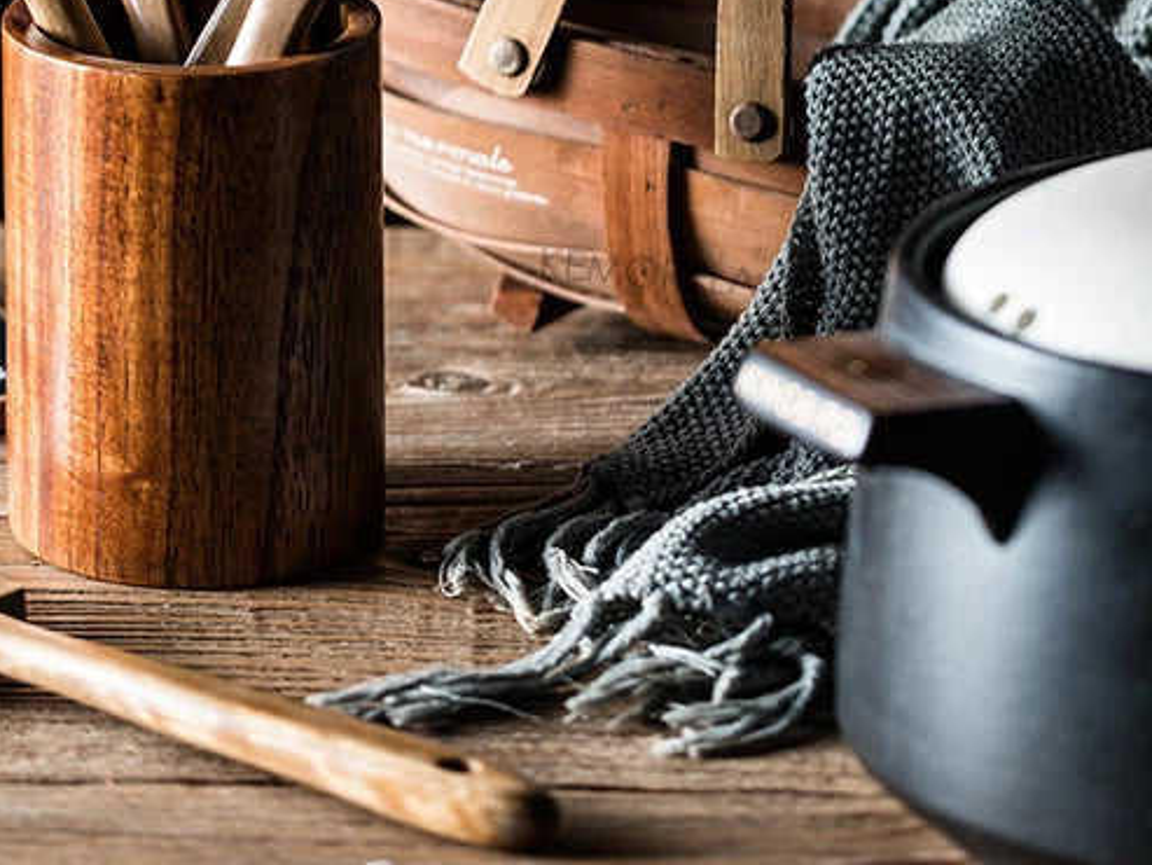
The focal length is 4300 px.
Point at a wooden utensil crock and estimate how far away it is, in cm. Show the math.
Position in the image: (195, 307)
Edge pixels: (195, 68), (195, 583)
Size in pixels = 583 - 68 = 515 px
Real size ~ 14.9 cm
Depth = focal length * real size / size in pixels = 4300 * 14.9 / 515 = 124.4 cm
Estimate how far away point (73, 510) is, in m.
1.270
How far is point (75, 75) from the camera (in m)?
1.233
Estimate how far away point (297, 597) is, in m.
1.262
